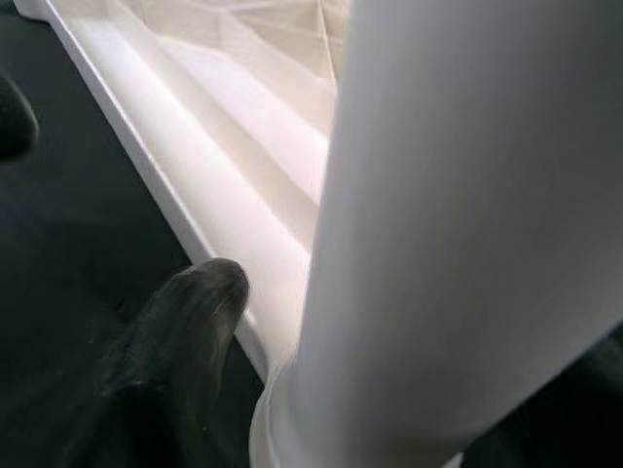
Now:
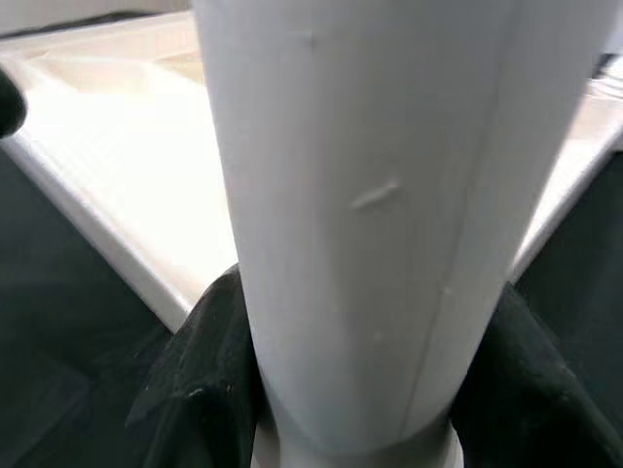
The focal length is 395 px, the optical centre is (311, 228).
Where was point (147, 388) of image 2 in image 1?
on the gripper
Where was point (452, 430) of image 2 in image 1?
on the gripper
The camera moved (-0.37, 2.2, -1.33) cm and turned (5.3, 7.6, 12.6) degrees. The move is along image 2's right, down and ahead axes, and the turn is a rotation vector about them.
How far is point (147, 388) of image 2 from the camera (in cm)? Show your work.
In image 1: it moves with the camera, so can't triangulate
Depth ≈ 5.7 cm
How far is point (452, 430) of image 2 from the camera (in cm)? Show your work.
In image 1: it moves with the camera, so can't triangulate
Depth ≈ 6.8 cm
